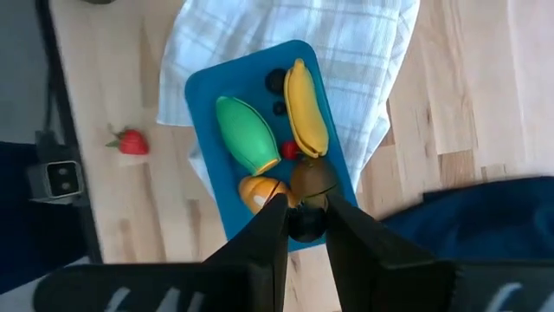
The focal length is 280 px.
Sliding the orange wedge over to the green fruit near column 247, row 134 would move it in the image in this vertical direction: up.
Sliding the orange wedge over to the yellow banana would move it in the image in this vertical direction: up.
